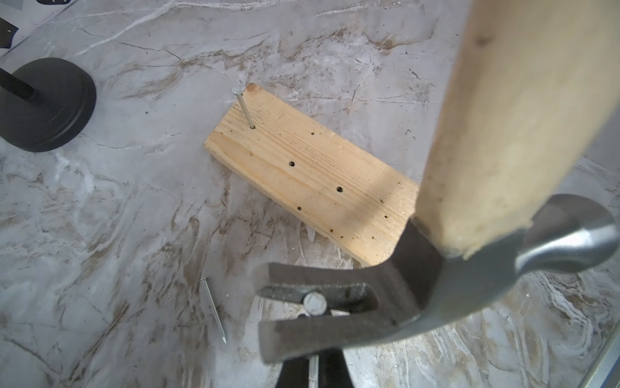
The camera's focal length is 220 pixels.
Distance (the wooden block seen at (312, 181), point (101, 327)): 0.24 m
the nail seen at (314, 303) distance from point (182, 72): 0.31 m
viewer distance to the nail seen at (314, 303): 0.07 m
